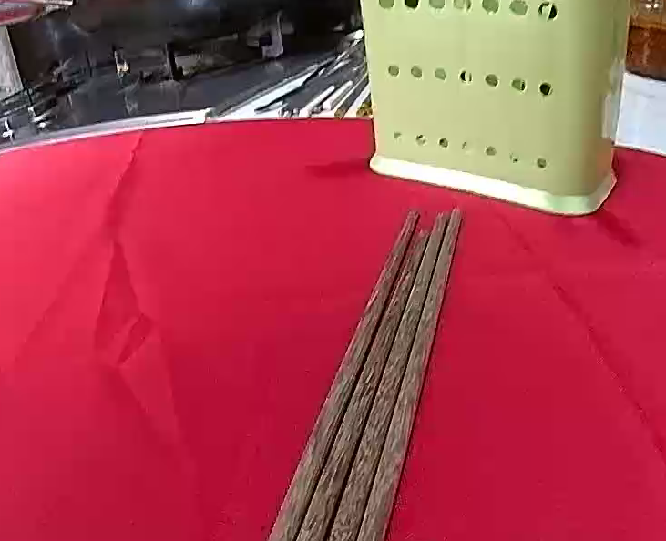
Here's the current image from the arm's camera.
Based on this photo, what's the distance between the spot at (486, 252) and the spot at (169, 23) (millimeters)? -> ~523 mm
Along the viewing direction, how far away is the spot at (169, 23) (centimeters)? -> ~60.0 cm
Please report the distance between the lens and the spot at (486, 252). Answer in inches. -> ~10.0 in
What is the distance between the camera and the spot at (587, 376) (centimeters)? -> ~17.8 cm
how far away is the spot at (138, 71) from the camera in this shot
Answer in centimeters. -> ~72.8 cm
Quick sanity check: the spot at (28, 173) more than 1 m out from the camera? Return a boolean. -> false
